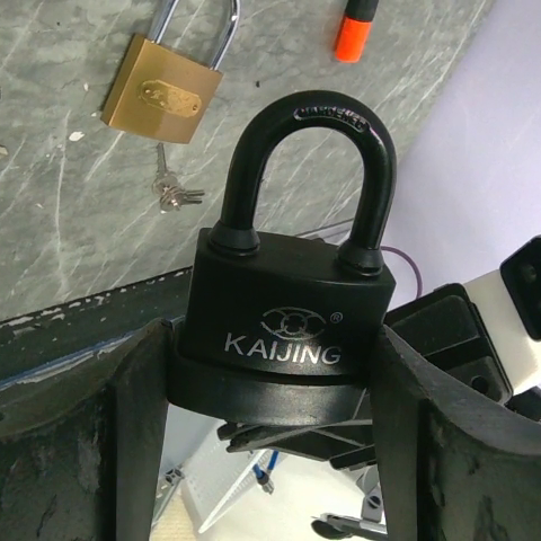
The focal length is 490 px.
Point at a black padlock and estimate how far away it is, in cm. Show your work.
Location: (291, 293)
Endpoints: (259, 423), (335, 93)
Apparent size = sqrt((335 - 259)^2 + (423 - 93)^2) = 339 px
Actual size: about 8.5 cm
Distance = focal length * actual size / apparent size = 490 * 8.5 / 339 = 12.3 cm
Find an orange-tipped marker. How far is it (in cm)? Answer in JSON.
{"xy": [347, 55], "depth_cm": 38.9}
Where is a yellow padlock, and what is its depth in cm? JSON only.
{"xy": [165, 85], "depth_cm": 26.8}
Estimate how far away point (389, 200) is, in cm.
12.4
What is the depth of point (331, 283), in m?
0.121
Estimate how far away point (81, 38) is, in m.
0.234
